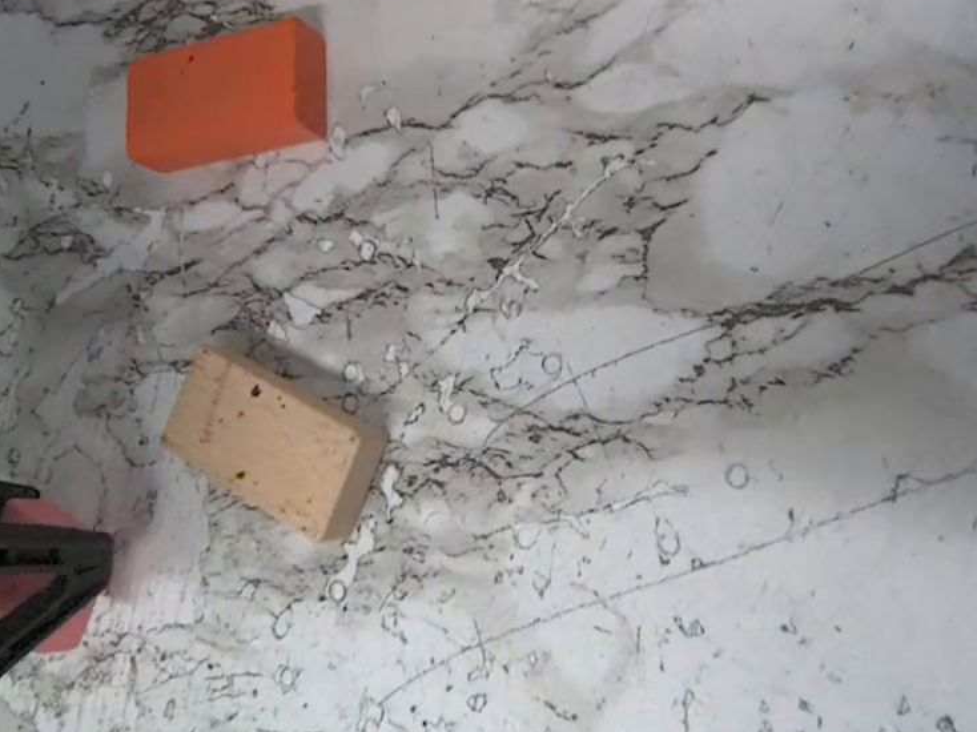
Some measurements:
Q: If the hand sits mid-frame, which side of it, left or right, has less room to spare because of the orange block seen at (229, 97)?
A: Left.
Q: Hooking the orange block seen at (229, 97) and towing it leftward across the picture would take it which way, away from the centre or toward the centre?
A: Away from the centre.
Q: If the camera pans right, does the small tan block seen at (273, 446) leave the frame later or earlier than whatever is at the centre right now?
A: Earlier.
